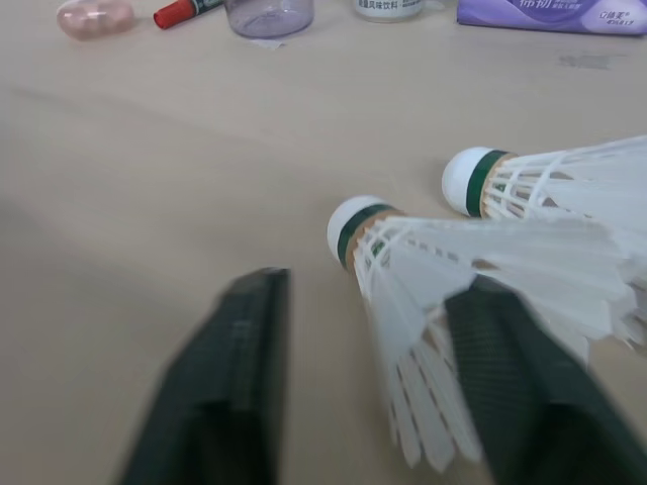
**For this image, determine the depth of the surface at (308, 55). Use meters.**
The surface at (308, 55) sits about 0.294 meters away.

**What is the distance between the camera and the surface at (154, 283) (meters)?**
That's 0.144 meters.

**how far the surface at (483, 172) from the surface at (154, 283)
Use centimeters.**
Around 13.0 centimeters, point to point.

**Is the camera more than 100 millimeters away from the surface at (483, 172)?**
Yes

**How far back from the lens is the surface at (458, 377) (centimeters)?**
8.1 centimeters or so.

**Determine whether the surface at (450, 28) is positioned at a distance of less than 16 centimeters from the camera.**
No

